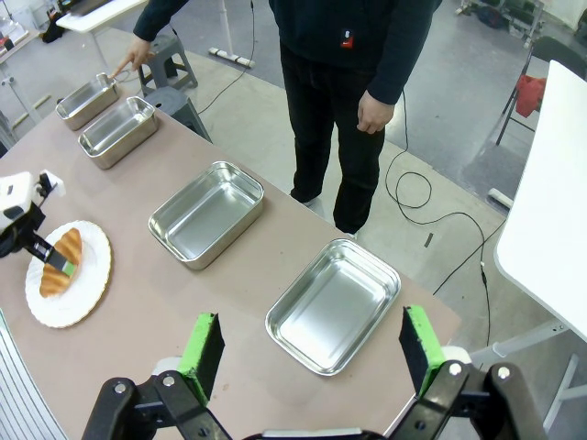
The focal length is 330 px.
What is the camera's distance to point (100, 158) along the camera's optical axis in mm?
621

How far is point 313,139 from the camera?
1206 mm

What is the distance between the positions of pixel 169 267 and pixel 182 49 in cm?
193.4

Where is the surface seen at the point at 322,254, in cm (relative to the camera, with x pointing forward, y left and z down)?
(48.5, -4.2, 4.1)

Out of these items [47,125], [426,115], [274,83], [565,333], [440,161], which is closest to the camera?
[47,125]

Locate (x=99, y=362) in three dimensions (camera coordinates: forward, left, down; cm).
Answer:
(45.3, 32.4, 22.6)

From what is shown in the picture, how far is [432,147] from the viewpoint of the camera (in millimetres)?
1844

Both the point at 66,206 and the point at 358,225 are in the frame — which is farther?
the point at 358,225

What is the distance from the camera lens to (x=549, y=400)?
104.1cm

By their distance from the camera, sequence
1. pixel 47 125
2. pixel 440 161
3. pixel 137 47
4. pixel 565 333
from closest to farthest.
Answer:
1. pixel 137 47
2. pixel 47 125
3. pixel 565 333
4. pixel 440 161

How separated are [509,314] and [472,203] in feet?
2.076

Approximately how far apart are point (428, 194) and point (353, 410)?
1460mm

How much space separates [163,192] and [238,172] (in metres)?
0.171

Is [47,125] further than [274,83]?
No

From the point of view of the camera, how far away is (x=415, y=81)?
219.9cm

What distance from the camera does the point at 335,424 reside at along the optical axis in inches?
15.92

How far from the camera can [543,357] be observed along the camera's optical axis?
1.152 metres

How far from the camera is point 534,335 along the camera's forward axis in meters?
0.683

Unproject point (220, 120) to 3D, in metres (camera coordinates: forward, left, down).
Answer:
(2.060, 0.482, -0.696)

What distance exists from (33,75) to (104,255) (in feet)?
12.637

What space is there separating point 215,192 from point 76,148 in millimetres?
455

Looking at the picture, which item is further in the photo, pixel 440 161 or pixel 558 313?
pixel 440 161

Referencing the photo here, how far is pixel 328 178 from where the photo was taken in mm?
1734
